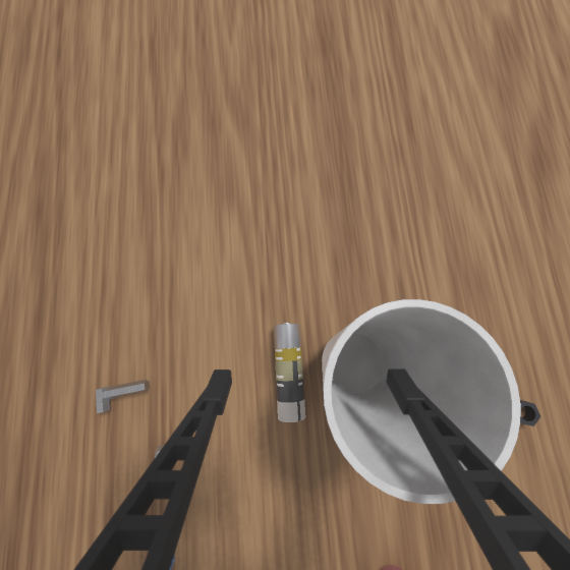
Input: In this picture, how far from the camera is the battery @ column 289, row 373?
Output: Around 19.4 cm.
Input: Based on this photo, what's the distance between the cup @ column 440, row 371 and the nut @ column 529, row 413?
Output: Around 12.9 cm.
Input: Estimate the camera's range to the hex key @ column 118, row 393.
Output: Around 20.8 cm.
Input: what is distance of the cup @ column 440, row 371 to the camera
Output: Around 14.0 cm.
